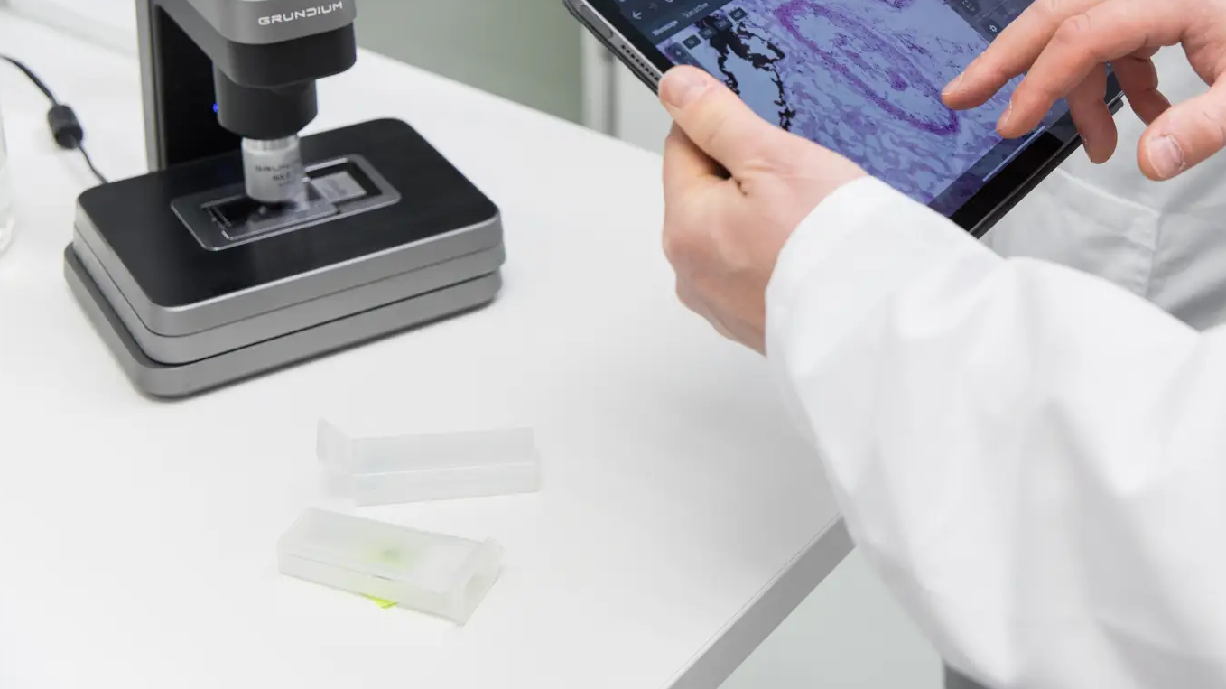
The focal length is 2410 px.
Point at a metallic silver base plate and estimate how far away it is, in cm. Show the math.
Location: (273, 347)
Opposite edges: (109, 347), (496, 292)
Size in pixels = sqrt((496 - 109)^2 + (347 - 292)^2) = 391 px
True size ≈ 17.2 cm
Depth = focal length * true size / size in pixels = 2410 * 17.2 / 391 = 106.0 cm
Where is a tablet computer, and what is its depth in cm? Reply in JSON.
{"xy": [844, 19], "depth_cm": 103.4}
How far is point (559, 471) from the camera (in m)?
1.009
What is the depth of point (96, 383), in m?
1.044
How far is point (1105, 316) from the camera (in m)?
0.832
